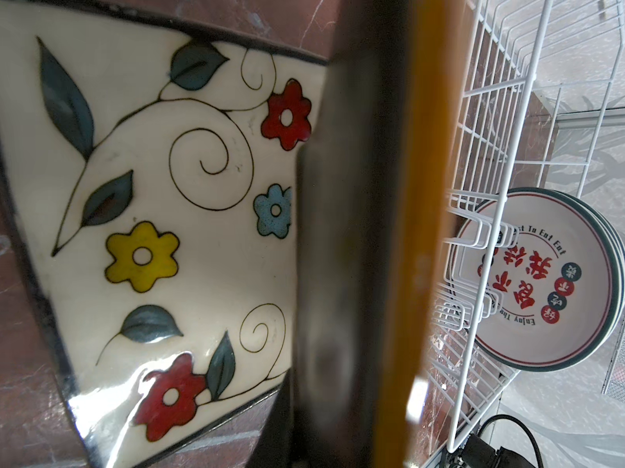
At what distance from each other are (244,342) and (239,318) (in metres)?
0.02

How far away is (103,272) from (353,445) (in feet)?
0.42

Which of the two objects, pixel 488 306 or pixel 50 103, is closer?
pixel 50 103

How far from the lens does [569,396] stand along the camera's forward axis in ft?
2.30

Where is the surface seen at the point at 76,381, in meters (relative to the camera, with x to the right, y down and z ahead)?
(-0.109, 0.064, 0.126)

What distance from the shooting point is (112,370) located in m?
0.14

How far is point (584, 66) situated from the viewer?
1.571 ft

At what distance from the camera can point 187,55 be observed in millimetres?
129

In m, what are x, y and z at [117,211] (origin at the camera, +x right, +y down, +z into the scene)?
(-0.092, -0.010, 0.128)

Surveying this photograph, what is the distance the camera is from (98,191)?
122 millimetres

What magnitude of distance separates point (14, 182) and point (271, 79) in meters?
0.12

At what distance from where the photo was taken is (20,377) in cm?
13.8

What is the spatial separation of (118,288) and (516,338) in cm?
39.4

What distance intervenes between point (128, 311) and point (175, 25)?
131 millimetres

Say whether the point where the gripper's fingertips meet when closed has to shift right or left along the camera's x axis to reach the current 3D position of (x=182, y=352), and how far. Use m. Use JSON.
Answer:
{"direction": "left", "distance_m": 0.080}

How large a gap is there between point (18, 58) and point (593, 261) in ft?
1.38

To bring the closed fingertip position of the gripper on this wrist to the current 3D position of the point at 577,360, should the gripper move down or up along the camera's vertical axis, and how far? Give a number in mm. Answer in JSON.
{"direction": "down", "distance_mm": 64}

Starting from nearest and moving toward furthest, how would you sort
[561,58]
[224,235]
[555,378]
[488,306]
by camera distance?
[224,235]
[488,306]
[561,58]
[555,378]

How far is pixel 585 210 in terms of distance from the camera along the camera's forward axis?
0.26 metres

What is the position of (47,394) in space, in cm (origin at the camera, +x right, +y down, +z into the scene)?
(-14.0, 8.0, 14.5)

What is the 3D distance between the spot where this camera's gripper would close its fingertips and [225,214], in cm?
10.6

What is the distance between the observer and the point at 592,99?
59.7 cm

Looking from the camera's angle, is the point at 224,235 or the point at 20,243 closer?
the point at 20,243

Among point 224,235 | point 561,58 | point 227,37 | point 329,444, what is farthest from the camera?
point 561,58

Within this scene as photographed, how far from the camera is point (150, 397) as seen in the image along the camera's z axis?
0.494 ft

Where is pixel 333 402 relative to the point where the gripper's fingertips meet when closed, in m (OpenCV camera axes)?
(0.003, -0.006, -0.020)
